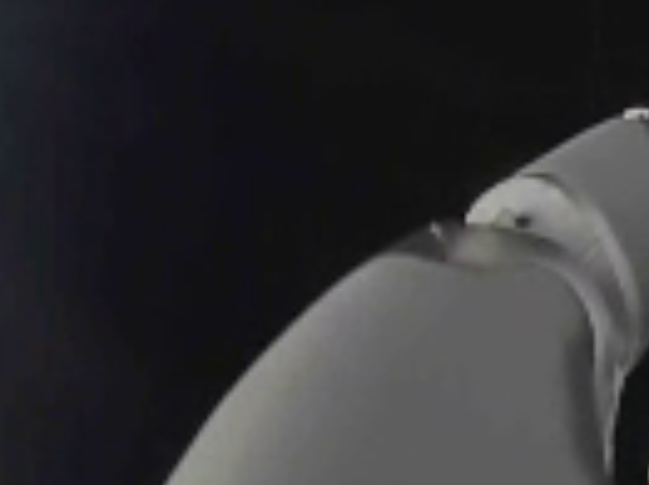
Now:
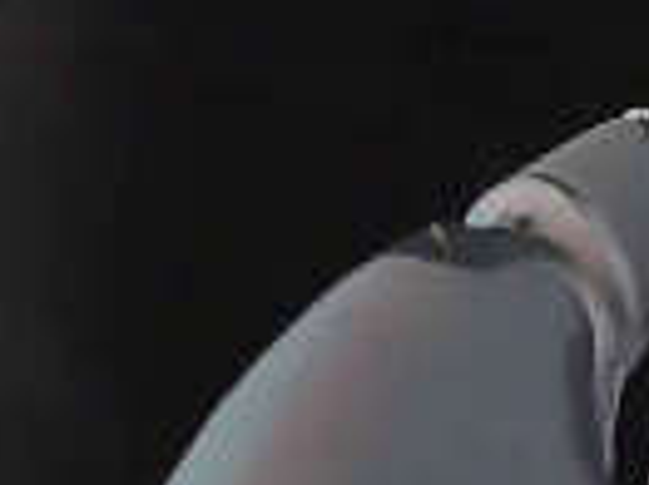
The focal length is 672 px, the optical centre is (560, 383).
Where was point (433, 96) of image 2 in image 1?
[439, 42]
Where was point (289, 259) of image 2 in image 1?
[302, 213]
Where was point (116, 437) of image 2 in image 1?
[135, 405]
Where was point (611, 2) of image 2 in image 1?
out of view
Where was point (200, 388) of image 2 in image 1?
[217, 347]
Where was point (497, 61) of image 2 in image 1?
[501, 3]
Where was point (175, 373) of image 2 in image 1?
[192, 335]
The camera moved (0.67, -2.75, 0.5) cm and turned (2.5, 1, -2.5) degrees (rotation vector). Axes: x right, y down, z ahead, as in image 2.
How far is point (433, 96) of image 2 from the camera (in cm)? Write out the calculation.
Match in image 1: (439, 42)
Lens distortion: too large to triangulate
Depth by eye ≈ 78.5 cm
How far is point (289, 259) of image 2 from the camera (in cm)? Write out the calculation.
Match in image 1: (302, 213)
Lens distortion: too large to triangulate
Depth by eye ≈ 79.2 cm
